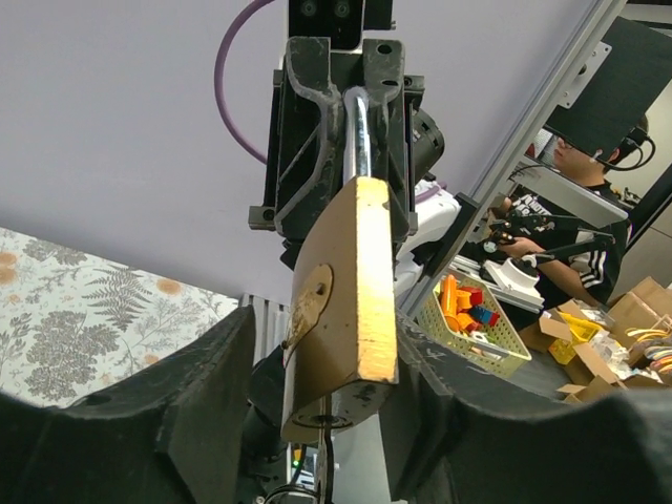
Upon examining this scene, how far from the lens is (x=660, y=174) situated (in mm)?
4099

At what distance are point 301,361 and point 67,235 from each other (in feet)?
2.541

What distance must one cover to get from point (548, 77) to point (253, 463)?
0.682 metres

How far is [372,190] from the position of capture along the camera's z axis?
110mm

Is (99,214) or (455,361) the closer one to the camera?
(455,361)

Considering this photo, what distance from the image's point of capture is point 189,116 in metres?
0.669

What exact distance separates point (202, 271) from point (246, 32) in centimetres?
40.4

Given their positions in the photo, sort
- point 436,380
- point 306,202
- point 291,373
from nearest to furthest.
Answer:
point 436,380 → point 291,373 → point 306,202

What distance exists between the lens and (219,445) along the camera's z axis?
0.277ft

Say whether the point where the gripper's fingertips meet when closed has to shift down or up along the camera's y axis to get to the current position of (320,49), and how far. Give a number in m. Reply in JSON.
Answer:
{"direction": "up", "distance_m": 0.117}

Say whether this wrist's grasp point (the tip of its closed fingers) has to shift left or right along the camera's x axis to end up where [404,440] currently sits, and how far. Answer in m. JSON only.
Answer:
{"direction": "right", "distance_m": 0.020}

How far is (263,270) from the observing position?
818mm

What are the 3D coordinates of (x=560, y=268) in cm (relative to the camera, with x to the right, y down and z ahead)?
(70.6, 5.2, 144.3)

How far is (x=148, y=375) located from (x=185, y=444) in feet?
0.086

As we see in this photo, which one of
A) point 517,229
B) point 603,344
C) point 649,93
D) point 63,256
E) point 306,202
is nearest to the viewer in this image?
point 306,202

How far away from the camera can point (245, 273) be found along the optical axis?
2.683 feet

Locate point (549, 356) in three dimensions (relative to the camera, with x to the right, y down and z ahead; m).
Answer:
(1.509, 0.740, 3.224)

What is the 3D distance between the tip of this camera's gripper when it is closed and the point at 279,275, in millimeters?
686

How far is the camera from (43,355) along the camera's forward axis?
54.1 centimetres

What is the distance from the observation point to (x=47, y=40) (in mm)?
598

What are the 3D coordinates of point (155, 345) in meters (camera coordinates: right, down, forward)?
(-0.258, 0.135, 0.635)

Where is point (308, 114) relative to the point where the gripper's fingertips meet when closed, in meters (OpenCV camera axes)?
(-0.005, -0.081, 0.051)

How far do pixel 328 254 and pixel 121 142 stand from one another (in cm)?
67.1

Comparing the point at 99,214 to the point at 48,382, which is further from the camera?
the point at 99,214

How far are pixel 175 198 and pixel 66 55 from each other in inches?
9.79

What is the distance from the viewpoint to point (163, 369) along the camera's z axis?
0.087 meters
